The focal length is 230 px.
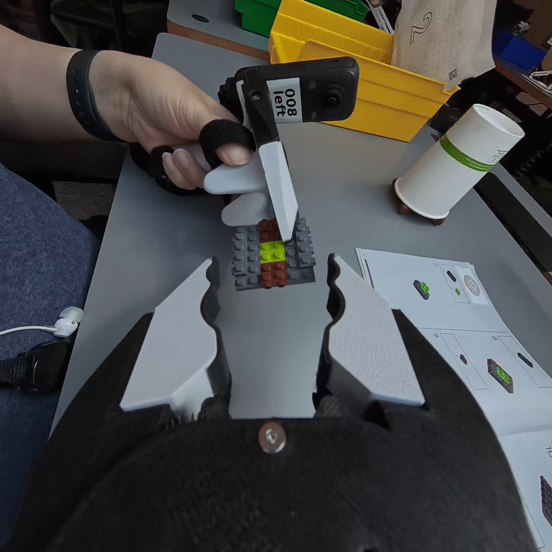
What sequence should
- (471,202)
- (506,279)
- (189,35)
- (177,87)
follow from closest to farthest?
(177,87) → (506,279) → (471,202) → (189,35)

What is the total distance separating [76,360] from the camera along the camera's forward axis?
0.507 ft

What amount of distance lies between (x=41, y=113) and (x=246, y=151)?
21.5cm

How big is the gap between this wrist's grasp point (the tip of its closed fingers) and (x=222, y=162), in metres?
0.081

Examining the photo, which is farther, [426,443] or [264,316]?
[264,316]

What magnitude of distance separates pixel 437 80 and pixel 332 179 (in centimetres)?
26.3

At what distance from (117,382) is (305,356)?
0.153m

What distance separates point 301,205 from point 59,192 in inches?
49.82

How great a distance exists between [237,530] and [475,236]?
1.525 ft

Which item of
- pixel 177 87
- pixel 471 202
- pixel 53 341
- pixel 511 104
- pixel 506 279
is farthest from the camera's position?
pixel 511 104

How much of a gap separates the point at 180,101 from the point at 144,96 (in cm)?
3.1

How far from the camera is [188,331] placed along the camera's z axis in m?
0.081

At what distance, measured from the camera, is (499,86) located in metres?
1.508

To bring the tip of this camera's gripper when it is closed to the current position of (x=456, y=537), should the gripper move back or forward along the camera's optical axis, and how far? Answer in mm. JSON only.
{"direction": "back", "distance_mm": 115}

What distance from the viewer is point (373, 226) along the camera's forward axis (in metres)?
0.309

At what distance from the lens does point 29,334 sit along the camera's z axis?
141 mm

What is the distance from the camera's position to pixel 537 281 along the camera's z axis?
13.46 inches

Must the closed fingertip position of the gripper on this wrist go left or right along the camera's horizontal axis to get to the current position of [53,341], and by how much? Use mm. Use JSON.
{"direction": "left", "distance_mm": 141}

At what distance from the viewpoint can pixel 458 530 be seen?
1.52 inches

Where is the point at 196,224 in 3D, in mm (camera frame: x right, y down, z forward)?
(-81, -52, 236)

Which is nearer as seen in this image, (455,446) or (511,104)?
(455,446)

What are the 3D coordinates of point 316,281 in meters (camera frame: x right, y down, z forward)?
(0.042, 0.005, 0.239)

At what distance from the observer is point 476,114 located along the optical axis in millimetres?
249

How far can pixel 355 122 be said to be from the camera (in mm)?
425

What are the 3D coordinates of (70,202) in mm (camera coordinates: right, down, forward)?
(-901, -321, 1016)

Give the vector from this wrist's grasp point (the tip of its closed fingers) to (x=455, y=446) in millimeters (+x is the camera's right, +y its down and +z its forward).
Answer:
(42, 51, -101)
